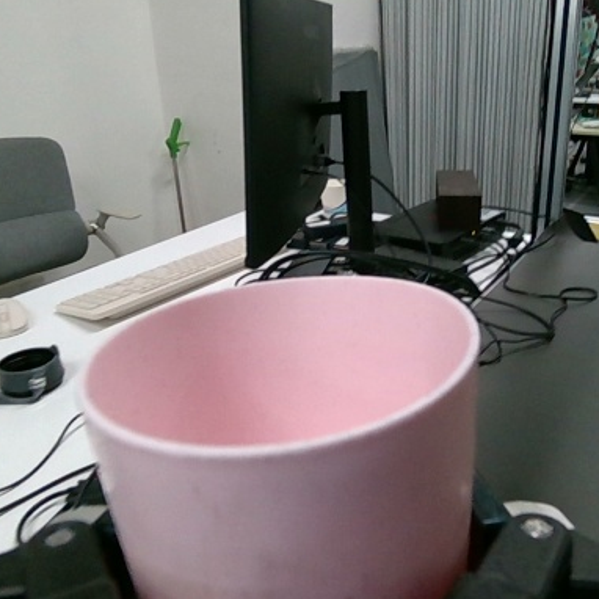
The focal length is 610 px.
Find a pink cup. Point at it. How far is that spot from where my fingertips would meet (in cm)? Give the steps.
Where the fingertips would meet: at (319, 490), depth ≈ 16.4 cm
Pink cup: at (286, 457), depth ≈ 8.0 cm
Forward = object depth − fingertip depth = 8.0 − 16.4 = -8.4 cm
Right of the fingertips ≈ 0.1 cm
Down from the fingertips ≈ -3.6 cm
Straight-line distance = √(forward² + right² + down²) = √((-8.4)² + 0.1² + (-3.6)²) = 9.1 cm
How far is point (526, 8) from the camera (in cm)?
218.6
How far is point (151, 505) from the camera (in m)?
0.088
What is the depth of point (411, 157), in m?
2.634
